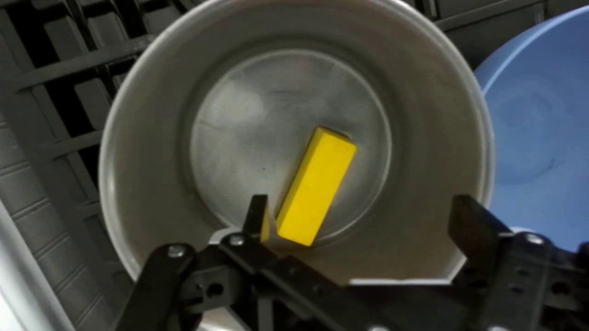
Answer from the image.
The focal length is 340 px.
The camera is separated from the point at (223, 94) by 239 millimetres.
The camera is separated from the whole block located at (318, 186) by 233 millimetres.
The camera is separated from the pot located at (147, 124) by 179 millimetres.
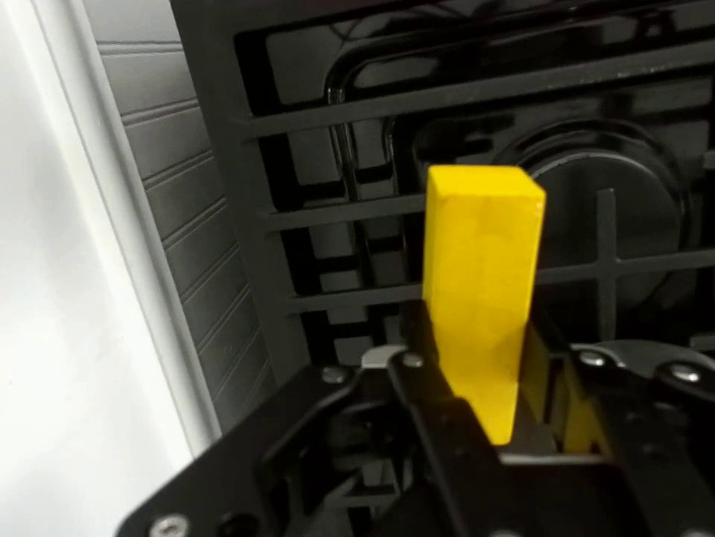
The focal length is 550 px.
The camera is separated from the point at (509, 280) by 147 millimetres.
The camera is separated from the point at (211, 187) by 468 millimetres.
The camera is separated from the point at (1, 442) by 272 millimetres.
